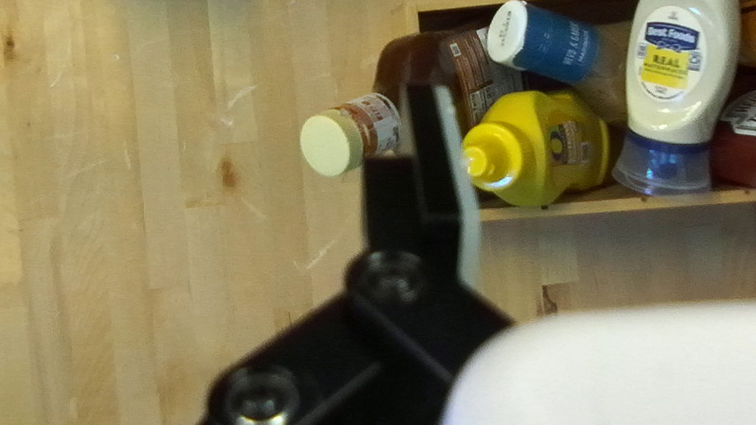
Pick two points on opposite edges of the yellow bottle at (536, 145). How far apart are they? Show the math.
Physical size ~ 7.2 cm
Edges: (524, 91), (549, 204)
Apparent size = sqrt((549 - 524)**2 + (204 - 91)**2) = 116 px
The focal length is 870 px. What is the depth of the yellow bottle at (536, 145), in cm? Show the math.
Depth = focal length * physical size / apparent size = 870 * 7.2 / 116 = 54.0 cm
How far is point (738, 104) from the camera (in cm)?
55.1
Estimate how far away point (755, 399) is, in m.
0.080
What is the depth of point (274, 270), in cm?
62.2
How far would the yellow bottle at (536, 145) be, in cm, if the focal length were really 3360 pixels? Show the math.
Depth = focal length * physical size / apparent size = 3360 * 7.2 / 116 = 208.6 cm
